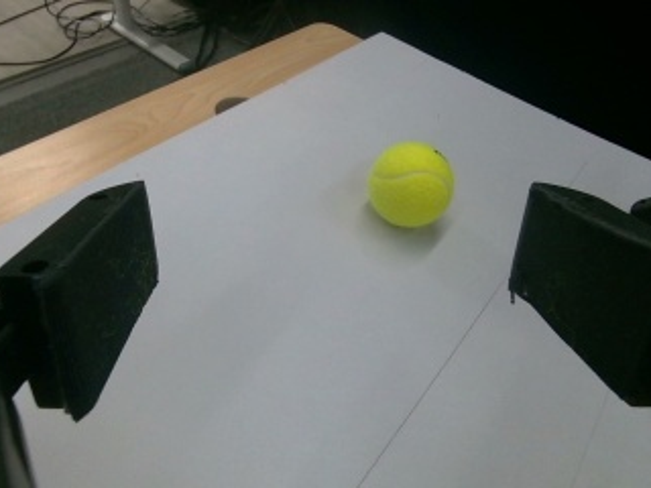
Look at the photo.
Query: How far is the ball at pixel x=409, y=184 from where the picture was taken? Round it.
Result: 0.32 metres
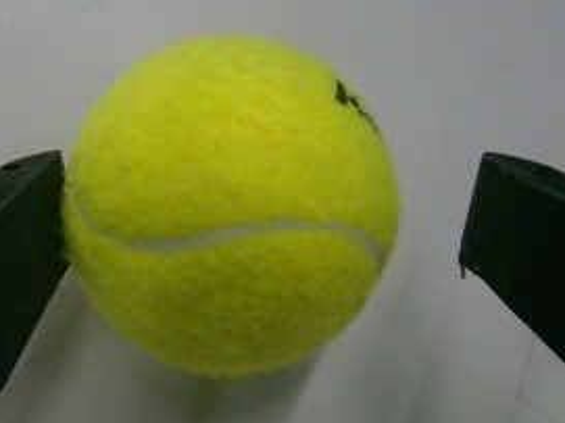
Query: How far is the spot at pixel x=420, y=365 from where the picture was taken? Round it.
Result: 0.13 metres
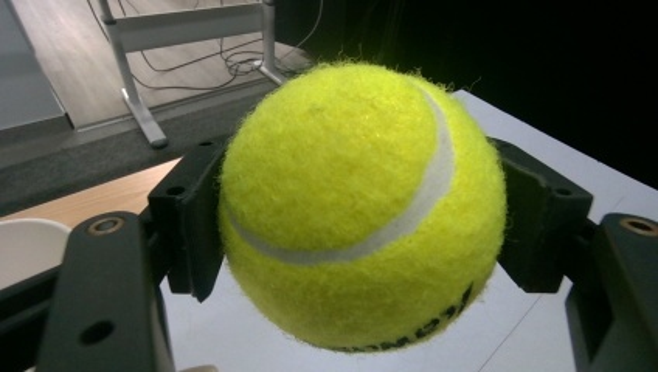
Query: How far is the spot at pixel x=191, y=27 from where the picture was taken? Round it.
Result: 1.62 metres
